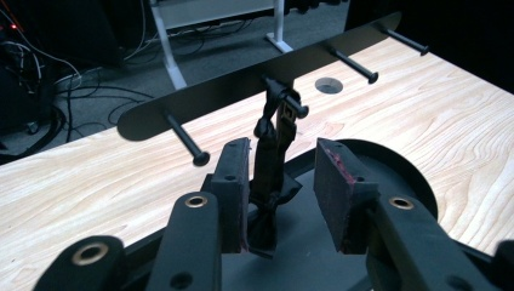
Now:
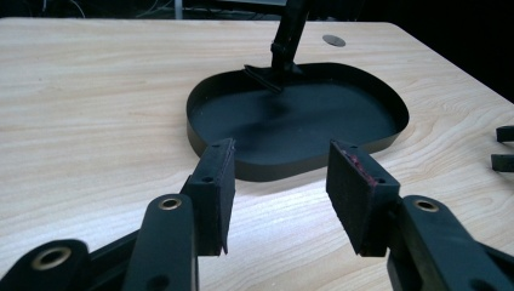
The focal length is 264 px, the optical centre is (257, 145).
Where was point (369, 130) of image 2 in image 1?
hidden
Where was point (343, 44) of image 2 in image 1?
[340, 87]
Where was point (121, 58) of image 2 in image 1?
[98, 196]
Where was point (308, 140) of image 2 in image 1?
[320, 267]
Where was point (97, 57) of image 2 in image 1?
[72, 203]
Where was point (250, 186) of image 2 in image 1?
out of view
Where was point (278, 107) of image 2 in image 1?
[278, 222]
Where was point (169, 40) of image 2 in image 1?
[146, 149]
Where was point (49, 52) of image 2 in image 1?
[21, 213]
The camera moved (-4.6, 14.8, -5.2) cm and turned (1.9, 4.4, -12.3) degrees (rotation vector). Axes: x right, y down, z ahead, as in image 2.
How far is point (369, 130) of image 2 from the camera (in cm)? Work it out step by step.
Same point in image 1: hidden, so can't triangulate
Depth ≈ 35.4 cm
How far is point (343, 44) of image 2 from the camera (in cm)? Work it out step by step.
Same point in image 1: (340, 87)
Lens distortion: small
Without the rotation = (340, 87) rotated by (-1.9, -4.4, 12.3) degrees = (327, 114)
Parallax in y = 114 - 44 = 70 px
Pixels from centre = 114 - 145 = -31 px
Depth = (focal length × move down - pixels from centre × move ahead) / parallax = (264 × 14.8 - (-31) × (-5.2)) / 70 = (3907.2 - 161.2) / 70 = 3746 / 70 = 53.5 cm
